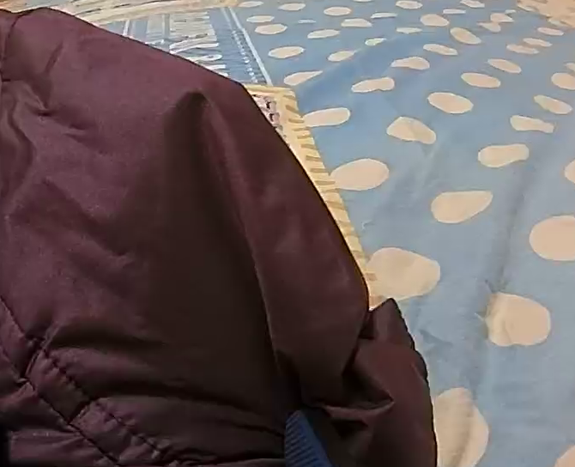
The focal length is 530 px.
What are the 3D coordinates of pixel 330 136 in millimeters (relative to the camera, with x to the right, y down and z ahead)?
(27, -57, 314)

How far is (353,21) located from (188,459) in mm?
503

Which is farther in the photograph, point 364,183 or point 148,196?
point 364,183

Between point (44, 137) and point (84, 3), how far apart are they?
2.436 ft

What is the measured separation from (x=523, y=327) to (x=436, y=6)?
1.588 ft

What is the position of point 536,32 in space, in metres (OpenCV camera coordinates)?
(0.280, -0.213, 0.498)

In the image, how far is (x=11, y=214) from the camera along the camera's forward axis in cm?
11.5

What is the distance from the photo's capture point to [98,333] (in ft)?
0.350

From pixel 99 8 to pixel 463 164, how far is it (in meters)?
0.610

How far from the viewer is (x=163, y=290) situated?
11.0 cm

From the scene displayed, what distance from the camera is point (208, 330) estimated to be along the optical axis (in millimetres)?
112

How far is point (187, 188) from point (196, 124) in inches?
0.61

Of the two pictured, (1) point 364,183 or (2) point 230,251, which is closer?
(2) point 230,251

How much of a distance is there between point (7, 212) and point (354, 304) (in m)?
0.085

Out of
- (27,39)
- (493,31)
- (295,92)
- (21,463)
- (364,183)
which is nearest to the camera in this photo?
(21,463)

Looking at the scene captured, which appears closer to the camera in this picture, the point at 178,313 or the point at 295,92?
the point at 178,313

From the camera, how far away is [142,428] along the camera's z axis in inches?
4.12

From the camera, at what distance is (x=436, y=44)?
0.451 metres

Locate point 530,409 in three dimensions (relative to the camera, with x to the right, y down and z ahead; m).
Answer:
(0.087, 0.056, 0.162)

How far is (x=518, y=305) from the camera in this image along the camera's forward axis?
0.657 ft

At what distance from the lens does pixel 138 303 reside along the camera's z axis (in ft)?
0.358

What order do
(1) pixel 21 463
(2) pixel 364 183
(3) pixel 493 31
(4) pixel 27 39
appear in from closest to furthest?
(1) pixel 21 463 → (4) pixel 27 39 → (2) pixel 364 183 → (3) pixel 493 31

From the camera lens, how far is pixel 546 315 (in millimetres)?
194
